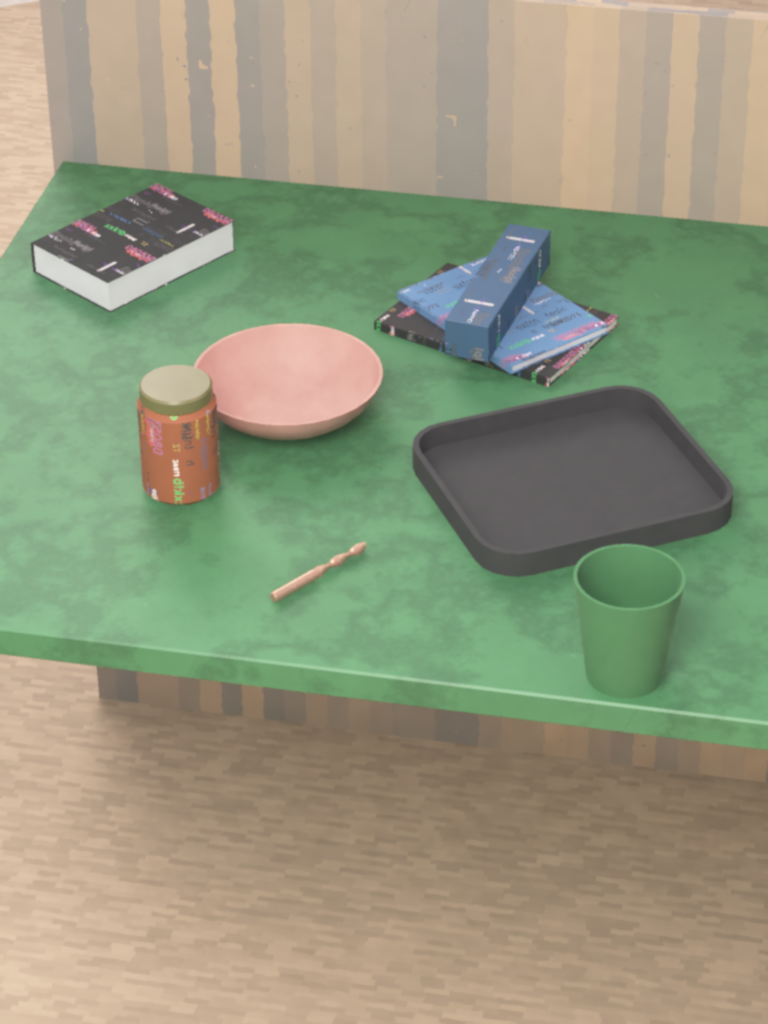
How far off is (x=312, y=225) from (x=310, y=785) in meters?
0.766

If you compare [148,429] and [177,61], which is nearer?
[148,429]

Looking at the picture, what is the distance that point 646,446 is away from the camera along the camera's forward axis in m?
2.614

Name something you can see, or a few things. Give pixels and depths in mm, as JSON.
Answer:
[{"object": "tray", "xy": [570, 479], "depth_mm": 2570}]

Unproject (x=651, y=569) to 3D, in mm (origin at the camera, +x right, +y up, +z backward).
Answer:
(222, -48, -2317)

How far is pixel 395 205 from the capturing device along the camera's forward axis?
3.009 m

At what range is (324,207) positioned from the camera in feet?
9.863

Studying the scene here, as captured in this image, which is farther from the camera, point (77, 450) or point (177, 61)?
point (177, 61)

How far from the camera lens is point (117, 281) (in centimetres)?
282.0

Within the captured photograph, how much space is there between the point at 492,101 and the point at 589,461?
0.529 metres

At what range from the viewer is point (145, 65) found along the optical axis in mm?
3009

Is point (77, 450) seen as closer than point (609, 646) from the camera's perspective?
No

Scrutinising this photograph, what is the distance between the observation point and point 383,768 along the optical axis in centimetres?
342.1

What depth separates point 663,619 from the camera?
7.416 feet

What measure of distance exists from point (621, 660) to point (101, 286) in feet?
2.638

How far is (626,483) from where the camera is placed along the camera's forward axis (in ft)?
8.413

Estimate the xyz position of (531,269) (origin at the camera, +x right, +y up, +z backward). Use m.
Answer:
(0.148, 0.243, -2.796)

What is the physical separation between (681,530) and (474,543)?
0.188 meters
